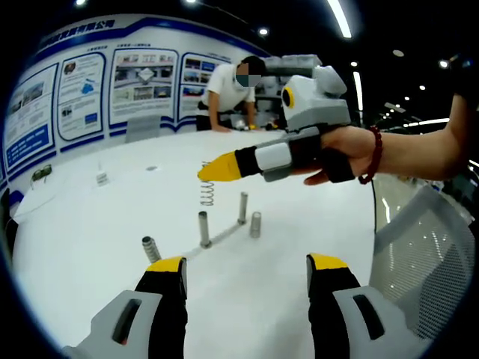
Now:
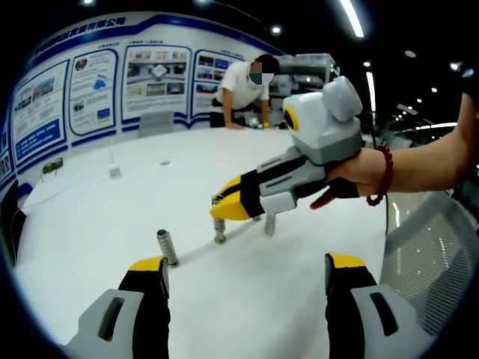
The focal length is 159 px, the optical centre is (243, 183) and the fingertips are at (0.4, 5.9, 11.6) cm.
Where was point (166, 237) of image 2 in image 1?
[151, 244]
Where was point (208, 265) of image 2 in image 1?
[195, 270]
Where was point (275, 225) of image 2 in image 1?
[260, 228]
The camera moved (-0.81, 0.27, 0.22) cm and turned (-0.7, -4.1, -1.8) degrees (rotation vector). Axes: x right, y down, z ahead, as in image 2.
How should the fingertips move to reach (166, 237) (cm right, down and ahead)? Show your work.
Match in image 1: (151, 244)
Lens distortion: too large to triangulate
Estimated depth: about 14.8 cm
Right of the camera: about -8.2 cm
Down from the camera: about 5.8 cm
Offset = (right, down, depth) - fingertips = (-8.2, 5.8, 14.8) - (0.4, 5.9, 11.6) = (-8.6, -0.1, 3.2) cm
Is that point where the fingertips would close? no
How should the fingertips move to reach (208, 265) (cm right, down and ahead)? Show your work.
Match in image 1: (195, 270)
Lens distortion: too large to triangulate
Estimated depth: about 18.0 cm
Right of the camera: about -4.5 cm
Down from the camera: about 10.6 cm
Offset = (right, down, depth) - fingertips = (-4.5, 10.6, 18.0) - (0.4, 5.9, 11.6) = (-4.9, 4.7, 6.4) cm
Is that point where the fingertips would close? no
